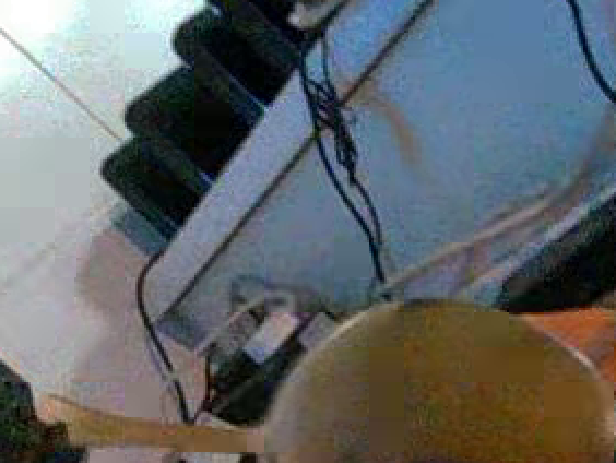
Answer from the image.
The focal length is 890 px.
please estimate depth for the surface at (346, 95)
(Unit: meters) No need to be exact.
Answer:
0.60
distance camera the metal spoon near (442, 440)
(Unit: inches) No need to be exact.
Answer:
4
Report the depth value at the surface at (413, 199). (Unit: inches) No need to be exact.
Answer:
25
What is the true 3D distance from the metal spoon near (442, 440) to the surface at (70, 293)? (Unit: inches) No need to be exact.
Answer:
32
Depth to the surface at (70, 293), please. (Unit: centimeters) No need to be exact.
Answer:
87
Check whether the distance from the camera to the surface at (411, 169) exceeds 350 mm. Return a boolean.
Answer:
true
